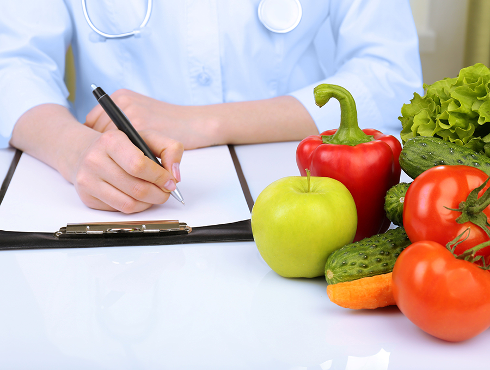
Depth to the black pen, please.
roughly 64.4 cm

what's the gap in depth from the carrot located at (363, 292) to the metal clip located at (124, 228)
roughly 10.6 cm

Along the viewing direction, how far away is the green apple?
roughly 48.5 cm

